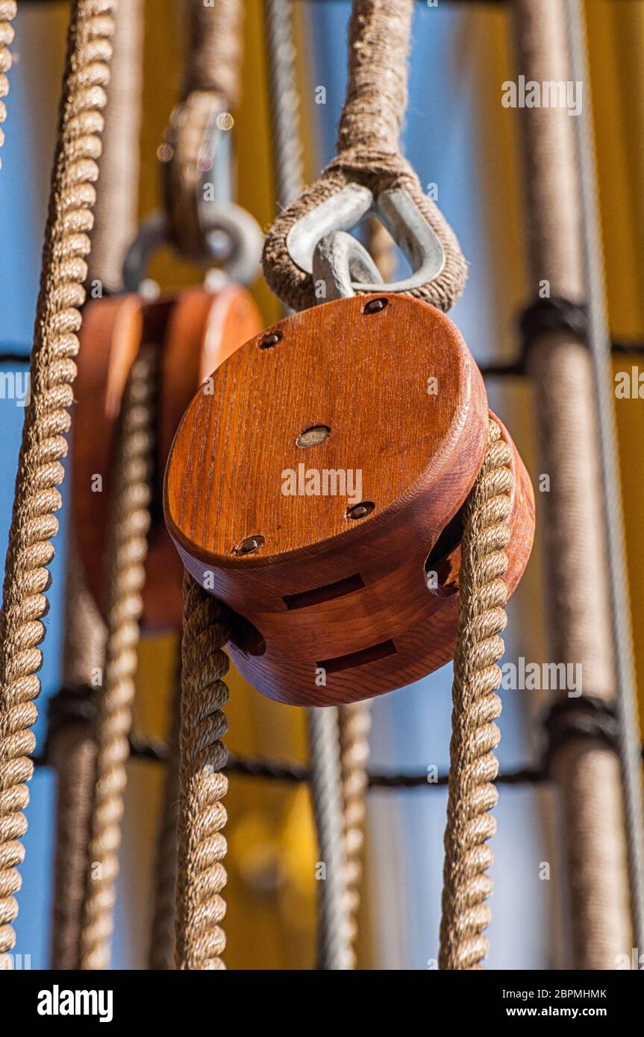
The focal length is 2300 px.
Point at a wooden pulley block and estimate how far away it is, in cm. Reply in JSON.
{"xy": [338, 496], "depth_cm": 114.2}
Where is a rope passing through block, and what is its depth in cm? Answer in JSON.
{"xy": [476, 712], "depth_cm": 113.8}
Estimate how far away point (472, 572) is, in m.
1.156
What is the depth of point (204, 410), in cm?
121.2
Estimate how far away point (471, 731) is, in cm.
113.6
